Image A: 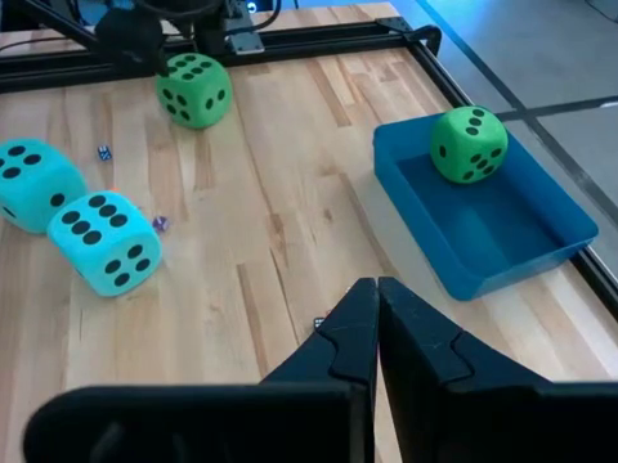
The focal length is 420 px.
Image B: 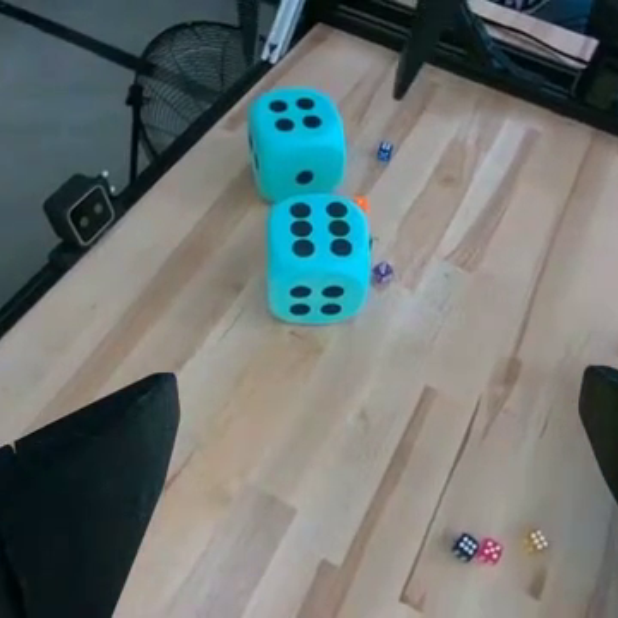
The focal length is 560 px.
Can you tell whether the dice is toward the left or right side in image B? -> Right
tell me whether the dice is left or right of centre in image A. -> Left
